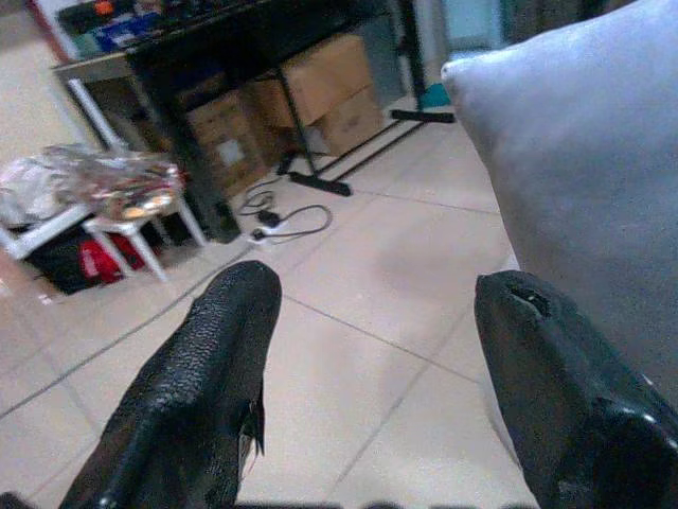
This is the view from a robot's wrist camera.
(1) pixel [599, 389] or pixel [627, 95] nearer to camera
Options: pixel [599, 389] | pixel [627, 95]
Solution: pixel [599, 389]
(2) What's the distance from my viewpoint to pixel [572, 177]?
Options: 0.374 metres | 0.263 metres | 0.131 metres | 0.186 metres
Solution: 0.263 metres
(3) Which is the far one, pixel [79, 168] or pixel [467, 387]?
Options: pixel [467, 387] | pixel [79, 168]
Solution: pixel [79, 168]
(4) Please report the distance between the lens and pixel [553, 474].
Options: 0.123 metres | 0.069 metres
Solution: 0.069 metres
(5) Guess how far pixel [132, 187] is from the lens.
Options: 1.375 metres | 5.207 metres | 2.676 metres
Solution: 1.375 metres
